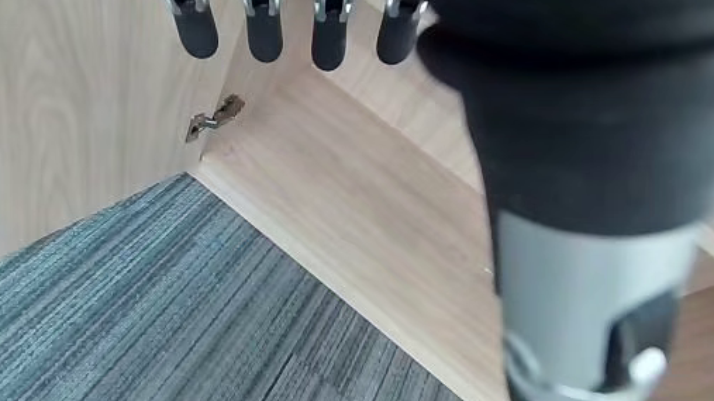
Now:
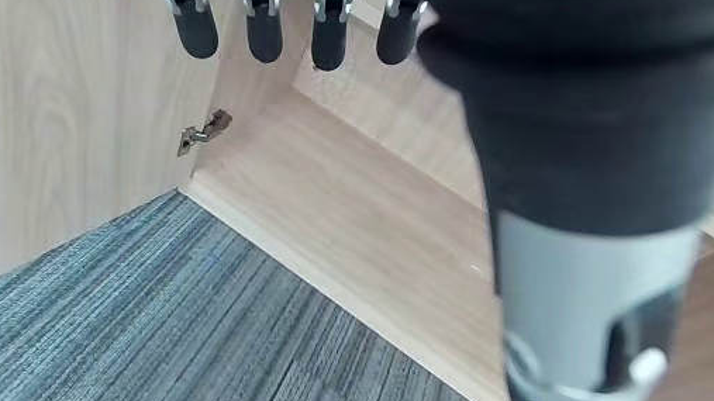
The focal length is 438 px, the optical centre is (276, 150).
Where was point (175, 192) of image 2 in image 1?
[183, 173]
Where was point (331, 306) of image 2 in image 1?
[335, 299]
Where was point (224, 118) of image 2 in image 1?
[236, 104]
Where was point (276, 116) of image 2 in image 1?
[292, 96]
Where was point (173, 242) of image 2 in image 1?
[178, 226]
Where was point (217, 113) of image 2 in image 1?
[229, 98]
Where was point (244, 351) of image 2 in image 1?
[243, 342]
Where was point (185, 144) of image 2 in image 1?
[193, 130]
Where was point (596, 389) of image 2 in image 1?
on the gripper
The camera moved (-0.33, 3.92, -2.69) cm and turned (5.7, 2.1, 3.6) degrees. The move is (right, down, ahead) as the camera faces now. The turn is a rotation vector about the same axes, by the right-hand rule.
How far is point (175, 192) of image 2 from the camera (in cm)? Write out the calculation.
Same point in image 1: (183, 173)
Lens distortion: small
Corrected for the turn = (183, 173) rotated by (-5.7, -2.1, -3.6) degrees = (168, 224)
Disparity in y = 224 − 192 = 32 px
Pixels from centre = 224 − 150 = 74 px
Depth = (focal length × move down − pixels from centre × move ahead) / disparity = (438 × 3.92 − 74 × (-2.69)) / 32 = (1716.96 − (-199.06)) / 32 = 1916.02 / 32 = 59.9 cm
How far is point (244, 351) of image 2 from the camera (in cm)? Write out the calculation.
Same point in image 1: (243, 342)
Lens distortion: small
Corrected for the turn = (243, 342) rotated by (-5.7, -2.1, -3.6) degrees = (239, 400)
Disparity in y = 400 − 351 = 49 px
Pixels from centre = 400 − 150 = 250 px
Depth = (focal length × move down − pixels from centre × move ahead) / disparity = (438 × 3.92 − 250 × (-2.69)) / 49 = (1716.96 − (-672.5)) / 49 = 2389.46 / 49 = 48.8 cm
